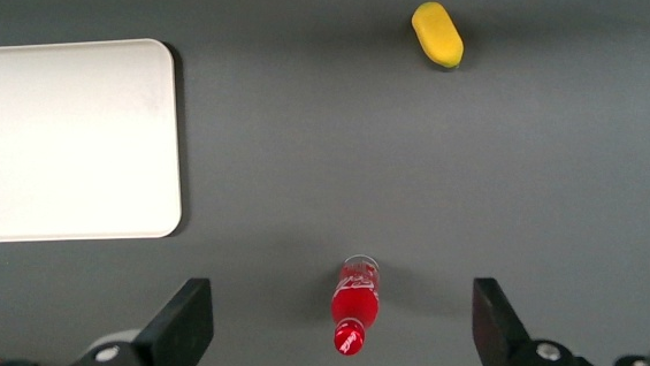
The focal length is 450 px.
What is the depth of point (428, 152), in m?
0.589
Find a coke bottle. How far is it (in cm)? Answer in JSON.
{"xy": [356, 294], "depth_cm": 47.7}
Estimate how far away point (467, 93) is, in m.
0.586
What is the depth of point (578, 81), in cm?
58.0
